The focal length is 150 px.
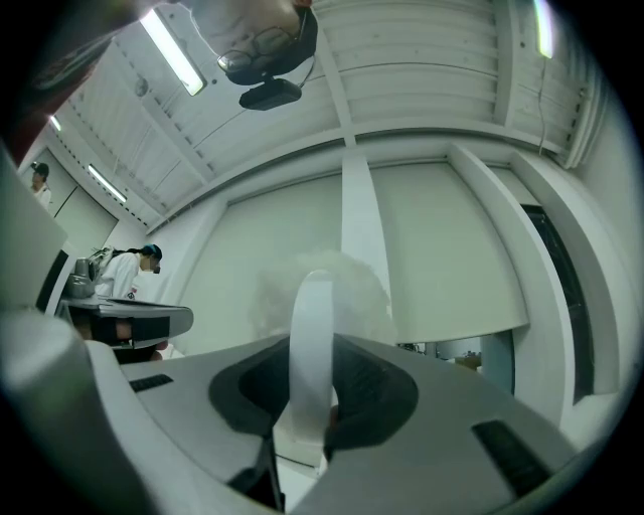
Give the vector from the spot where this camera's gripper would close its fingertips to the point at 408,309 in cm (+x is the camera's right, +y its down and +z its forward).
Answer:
(41.6, 18.9, 54.6)

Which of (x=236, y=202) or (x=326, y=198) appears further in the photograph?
(x=236, y=202)

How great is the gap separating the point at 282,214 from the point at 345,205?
0.650 metres

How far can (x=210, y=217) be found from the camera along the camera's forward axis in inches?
62.05

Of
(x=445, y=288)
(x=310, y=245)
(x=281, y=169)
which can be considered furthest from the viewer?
(x=281, y=169)

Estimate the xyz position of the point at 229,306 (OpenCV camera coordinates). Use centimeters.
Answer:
(-64.9, 33.5, 95.1)

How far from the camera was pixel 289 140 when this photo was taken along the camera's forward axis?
1.386m

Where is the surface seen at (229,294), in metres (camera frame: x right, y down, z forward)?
(-0.677, 0.262, 1.005)

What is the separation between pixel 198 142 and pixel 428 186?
2.473m

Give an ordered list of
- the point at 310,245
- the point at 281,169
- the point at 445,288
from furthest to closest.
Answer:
the point at 281,169 → the point at 310,245 → the point at 445,288

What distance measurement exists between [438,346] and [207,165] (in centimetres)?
279.8

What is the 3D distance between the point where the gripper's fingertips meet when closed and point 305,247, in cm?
92.8

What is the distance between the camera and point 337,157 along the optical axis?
4.283ft

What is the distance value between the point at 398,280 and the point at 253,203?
5.364ft

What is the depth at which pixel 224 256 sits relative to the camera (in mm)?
1246

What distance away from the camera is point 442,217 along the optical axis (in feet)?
2.740

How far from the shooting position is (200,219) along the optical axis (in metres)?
1.516

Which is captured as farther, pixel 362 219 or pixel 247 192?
pixel 247 192

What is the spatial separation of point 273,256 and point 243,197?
1225 millimetres

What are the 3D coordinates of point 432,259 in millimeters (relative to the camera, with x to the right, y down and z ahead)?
(605, 2, 734)

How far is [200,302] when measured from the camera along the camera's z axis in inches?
41.64

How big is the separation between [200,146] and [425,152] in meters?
2.543

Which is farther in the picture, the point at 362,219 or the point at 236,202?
the point at 236,202

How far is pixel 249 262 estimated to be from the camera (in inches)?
43.86

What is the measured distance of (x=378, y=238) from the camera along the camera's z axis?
699 millimetres

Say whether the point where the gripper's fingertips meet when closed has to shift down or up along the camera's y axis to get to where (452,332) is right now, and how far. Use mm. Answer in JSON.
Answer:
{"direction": "down", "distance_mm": 286}

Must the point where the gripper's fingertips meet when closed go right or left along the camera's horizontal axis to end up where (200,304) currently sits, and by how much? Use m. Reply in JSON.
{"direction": "left", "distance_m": 1.006}
